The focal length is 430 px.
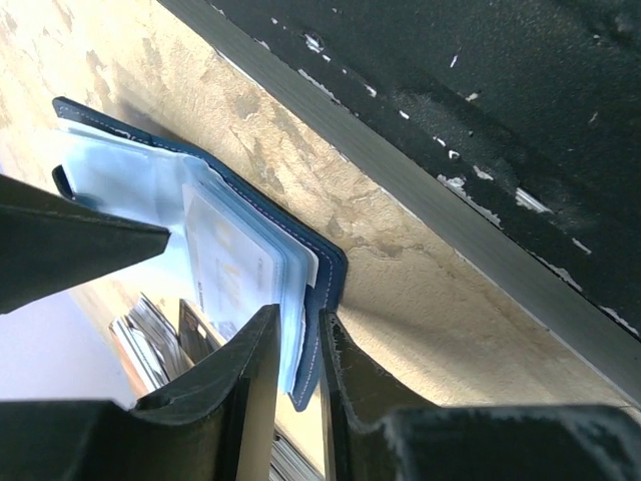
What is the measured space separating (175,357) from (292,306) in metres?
0.239

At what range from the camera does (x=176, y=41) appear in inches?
5.97

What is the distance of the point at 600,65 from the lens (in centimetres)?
6.5

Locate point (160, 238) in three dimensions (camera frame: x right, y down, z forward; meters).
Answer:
(-0.069, -0.001, 0.186)

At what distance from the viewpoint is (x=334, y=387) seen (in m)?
0.080

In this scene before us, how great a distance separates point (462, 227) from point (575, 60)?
0.146ft

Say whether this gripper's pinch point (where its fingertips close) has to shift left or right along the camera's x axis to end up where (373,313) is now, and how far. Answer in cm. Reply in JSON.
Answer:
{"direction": "right", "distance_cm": 2.5}

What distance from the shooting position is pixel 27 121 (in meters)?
0.371

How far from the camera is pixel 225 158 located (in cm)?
16.5

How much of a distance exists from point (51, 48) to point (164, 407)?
26.0 centimetres

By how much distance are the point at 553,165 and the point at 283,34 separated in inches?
2.82

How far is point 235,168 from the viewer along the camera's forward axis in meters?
0.163

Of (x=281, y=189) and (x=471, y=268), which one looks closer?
(x=471, y=268)

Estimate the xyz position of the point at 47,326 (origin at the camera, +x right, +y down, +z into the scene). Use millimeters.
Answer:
(-493, 155, 769)

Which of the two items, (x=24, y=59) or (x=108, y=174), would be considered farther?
(x=24, y=59)

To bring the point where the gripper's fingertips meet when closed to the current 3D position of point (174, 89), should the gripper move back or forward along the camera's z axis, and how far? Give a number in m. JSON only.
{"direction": "forward", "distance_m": 0.020}

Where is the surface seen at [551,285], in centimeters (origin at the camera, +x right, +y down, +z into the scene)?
(5.0, 1.0, 9.3)

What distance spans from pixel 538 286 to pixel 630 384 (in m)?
0.027

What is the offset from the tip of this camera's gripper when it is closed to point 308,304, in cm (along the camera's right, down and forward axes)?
(0.4, -0.3, 0.6)

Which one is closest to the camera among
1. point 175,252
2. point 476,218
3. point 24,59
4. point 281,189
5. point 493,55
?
point 493,55

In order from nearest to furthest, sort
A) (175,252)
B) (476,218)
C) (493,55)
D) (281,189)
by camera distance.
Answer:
(493,55) < (476,218) < (281,189) < (175,252)

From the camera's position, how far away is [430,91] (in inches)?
3.44

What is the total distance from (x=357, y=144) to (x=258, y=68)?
0.133 feet

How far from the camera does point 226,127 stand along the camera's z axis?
154 mm

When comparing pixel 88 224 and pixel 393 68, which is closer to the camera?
pixel 393 68

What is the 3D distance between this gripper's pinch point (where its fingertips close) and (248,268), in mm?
26

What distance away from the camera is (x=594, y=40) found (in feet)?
0.210
